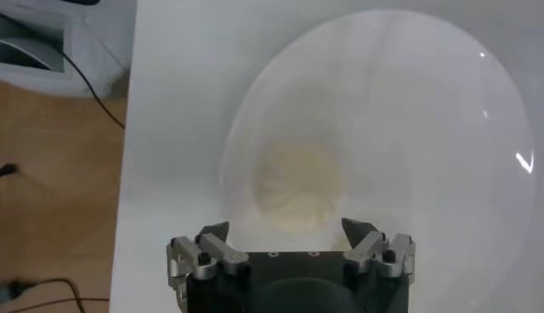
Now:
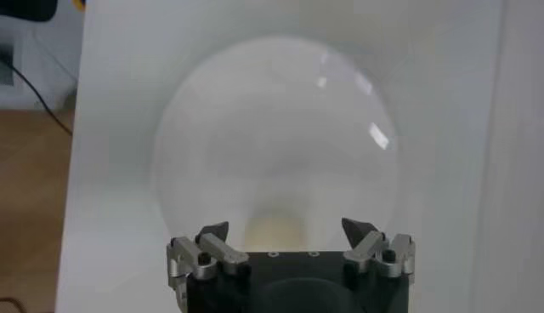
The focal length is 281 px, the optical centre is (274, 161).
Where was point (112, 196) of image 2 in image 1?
[171, 215]
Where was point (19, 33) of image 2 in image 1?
[69, 18]
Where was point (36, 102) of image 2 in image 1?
[85, 89]
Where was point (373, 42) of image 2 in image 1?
[510, 12]
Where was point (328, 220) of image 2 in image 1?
[433, 250]
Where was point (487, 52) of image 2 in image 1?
out of view
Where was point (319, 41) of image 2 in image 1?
[435, 12]
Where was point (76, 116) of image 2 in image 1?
[129, 115]
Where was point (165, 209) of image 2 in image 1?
[234, 233]
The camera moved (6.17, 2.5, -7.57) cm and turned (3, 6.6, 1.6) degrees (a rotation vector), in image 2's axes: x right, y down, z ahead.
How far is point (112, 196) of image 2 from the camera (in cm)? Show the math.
In image 1: (171, 215)
Lens distortion: small
Without the rotation = (171, 215) rotated by (-3, -6.6, -1.6) degrees = (133, 237)
Parallax in y = 237 - 196 = 41 px
Pixels from centre = 237 - 161 = 76 px
Depth = (focal length × move down - pixels from centre × move ahead) / parallax = (281 × 2.5 - 76 × (-7.57)) / 41 = (702.5 - (-575.32)) / 41 = 1277.82 / 41 = 31.2 cm
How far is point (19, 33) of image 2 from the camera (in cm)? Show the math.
In image 1: (69, 18)
Lens distortion: small
Without the rotation = (69, 18) rotated by (-3, -6.6, -1.6) degrees = (17, 30)
Parallax in y = 30 - 33 = -3 px, too small to triangulate
Depth ≈ 69.4 cm
